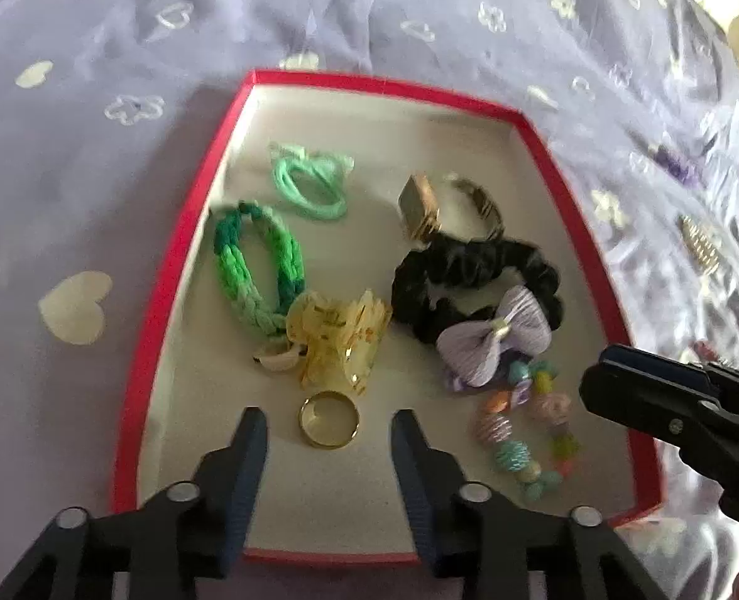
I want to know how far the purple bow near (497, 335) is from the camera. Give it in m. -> 0.143m
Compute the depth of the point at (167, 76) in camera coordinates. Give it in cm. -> 23.1cm
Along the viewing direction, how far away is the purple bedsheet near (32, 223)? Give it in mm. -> 145mm
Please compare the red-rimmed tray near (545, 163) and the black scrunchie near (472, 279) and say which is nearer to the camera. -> the black scrunchie
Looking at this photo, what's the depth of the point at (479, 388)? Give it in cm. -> 15.5cm
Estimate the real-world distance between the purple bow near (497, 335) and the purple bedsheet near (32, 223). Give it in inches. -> 9.1in
